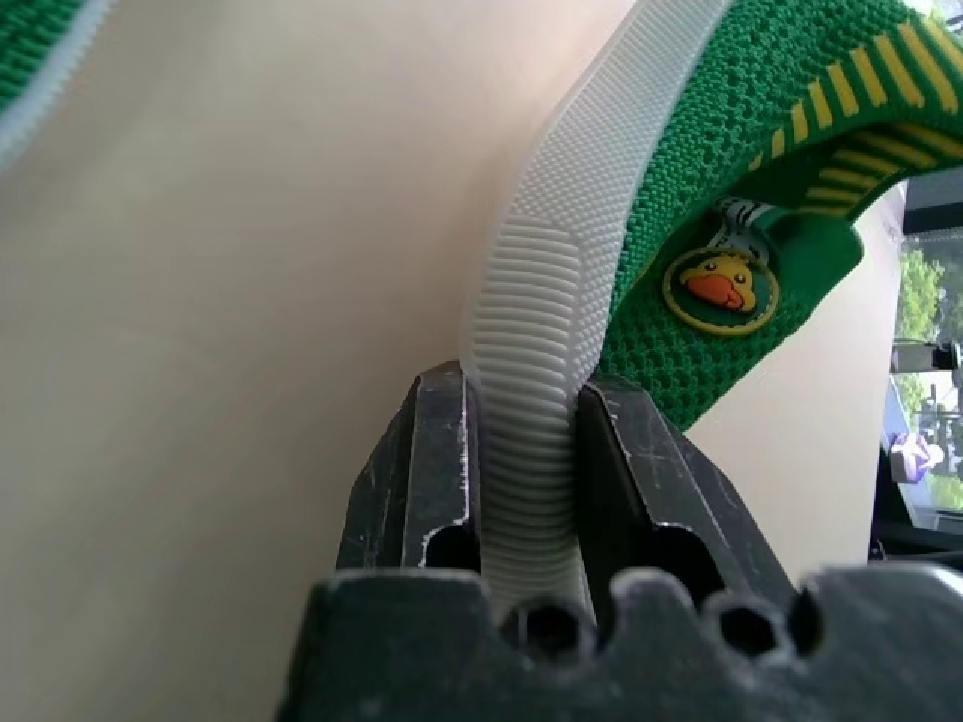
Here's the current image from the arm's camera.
<question>A list sorted from nearest to farthest from the camera puts the ribbed white sole before the round yellow duck badge. Is that order wrong or correct?
[A] wrong
[B] correct</question>
<answer>B</answer>
<question>Suppose the ribbed white sole was accidentally set down in the round yellow duck badge's spot. To return it, should it go left or right in this view?
[A] right
[B] left</question>
<answer>B</answer>
<question>In a mirror-image copy of this picture, where would the ribbed white sole be relative to the green shoe: left or right?
[A] right
[B] left</question>
<answer>A</answer>
<question>If a robot cleared objects in order of distance from the camera, nearest first, would the round yellow duck badge be cleared before the ribbed white sole?
[A] no
[B] yes</question>
<answer>A</answer>
<question>If the image is split into two equal columns numbered 0 and 1 from the right, which holds the round yellow duck badge, column 0 or column 1?
[A] column 0
[B] column 1</question>
<answer>A</answer>
<question>To fix the centring error on the green shoe, should the camera be rotated left or right?
[A] right
[B] left</question>
<answer>A</answer>
